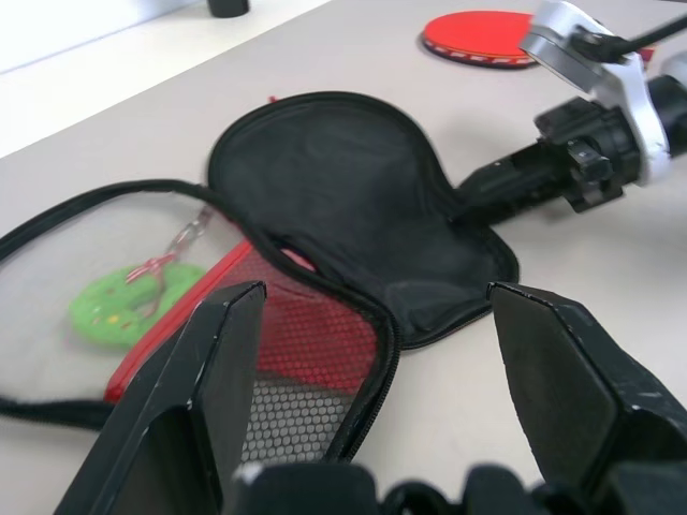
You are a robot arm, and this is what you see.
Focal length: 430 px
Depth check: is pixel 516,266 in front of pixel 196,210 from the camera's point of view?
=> Yes.
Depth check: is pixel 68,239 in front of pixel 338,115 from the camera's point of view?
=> Yes.
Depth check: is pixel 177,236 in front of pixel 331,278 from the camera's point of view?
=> No.
